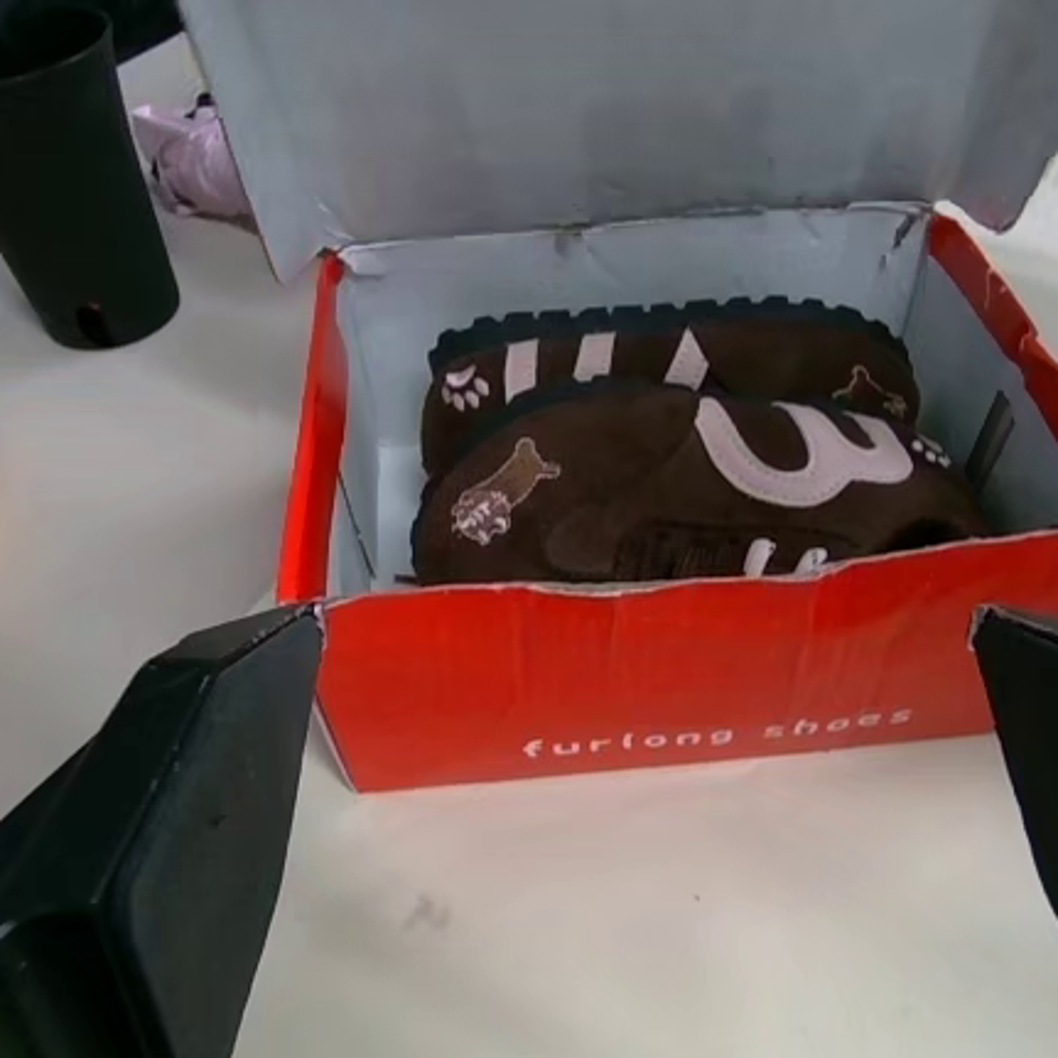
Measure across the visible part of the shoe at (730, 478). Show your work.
Real size ≈ 13.3 cm
Edges: (429, 482), (957, 475)
Size in the image = √((957 - 429)² + (482 - 475)²) = 528 px
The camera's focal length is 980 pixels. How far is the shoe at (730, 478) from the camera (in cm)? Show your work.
Distance = focal length × real size / size in the image = 980 × 13.3 / 528 = 24.7 cm
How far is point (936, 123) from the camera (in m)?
0.265
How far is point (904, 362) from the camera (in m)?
0.274
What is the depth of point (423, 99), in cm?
25.3
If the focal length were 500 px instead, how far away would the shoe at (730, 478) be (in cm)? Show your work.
Distance = focal length × real size / size in the image = 500 × 13.3 / 528 = 12.6 cm
